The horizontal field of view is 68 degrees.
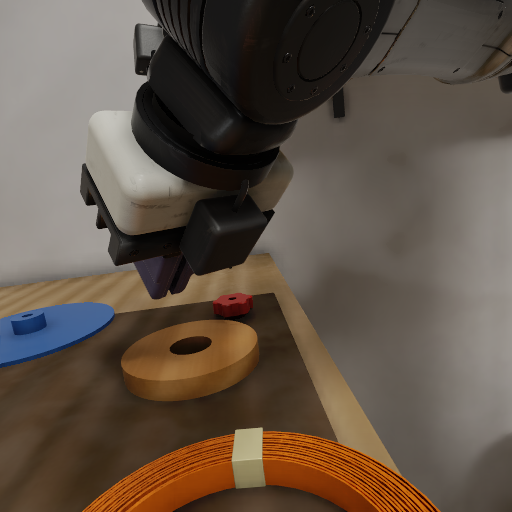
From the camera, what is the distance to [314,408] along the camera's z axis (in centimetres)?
22.7

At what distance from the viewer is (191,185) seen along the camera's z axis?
6.55 inches

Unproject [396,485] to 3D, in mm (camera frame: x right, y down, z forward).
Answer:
(55, 90, 149)

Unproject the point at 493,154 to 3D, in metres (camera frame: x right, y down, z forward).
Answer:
(0.471, -0.201, 0.753)

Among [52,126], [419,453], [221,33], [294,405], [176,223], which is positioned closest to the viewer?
[221,33]

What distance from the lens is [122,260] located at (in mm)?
183

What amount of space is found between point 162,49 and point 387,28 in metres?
0.096

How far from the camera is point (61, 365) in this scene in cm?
32.7

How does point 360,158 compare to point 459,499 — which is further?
point 459,499

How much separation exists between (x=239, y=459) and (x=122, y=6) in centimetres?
74.5

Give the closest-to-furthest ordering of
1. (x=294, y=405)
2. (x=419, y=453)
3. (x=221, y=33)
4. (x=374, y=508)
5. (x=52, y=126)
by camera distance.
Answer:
1. (x=221, y=33)
2. (x=374, y=508)
3. (x=294, y=405)
4. (x=52, y=126)
5. (x=419, y=453)

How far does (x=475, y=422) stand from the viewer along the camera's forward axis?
0.868 meters

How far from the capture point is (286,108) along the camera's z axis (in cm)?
14.2

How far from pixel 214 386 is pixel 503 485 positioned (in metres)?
1.011

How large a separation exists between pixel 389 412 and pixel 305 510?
780 millimetres

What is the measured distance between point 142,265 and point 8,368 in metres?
0.191

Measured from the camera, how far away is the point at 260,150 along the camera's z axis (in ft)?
0.537

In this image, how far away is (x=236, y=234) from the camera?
0.176m

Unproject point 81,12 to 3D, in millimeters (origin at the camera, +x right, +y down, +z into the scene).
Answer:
(-299, -418, 652)

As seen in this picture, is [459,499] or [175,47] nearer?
[175,47]

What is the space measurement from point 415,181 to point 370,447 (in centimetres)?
65.6

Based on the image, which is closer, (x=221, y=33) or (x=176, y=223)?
(x=221, y=33)

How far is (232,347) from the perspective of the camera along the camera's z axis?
0.287m
